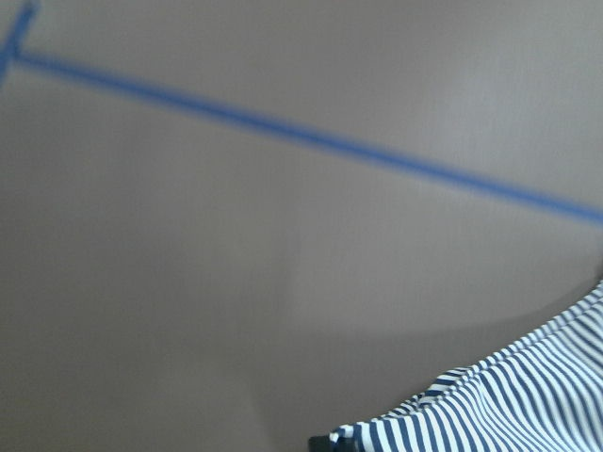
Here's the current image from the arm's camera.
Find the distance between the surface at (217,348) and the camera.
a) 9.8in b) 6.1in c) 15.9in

a

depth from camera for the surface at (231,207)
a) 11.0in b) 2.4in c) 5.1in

a

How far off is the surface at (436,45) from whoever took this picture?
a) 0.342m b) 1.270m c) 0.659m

a

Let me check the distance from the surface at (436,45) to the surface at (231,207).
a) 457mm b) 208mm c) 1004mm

b

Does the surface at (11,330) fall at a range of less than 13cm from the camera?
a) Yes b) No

b

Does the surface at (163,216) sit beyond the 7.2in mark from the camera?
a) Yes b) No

a

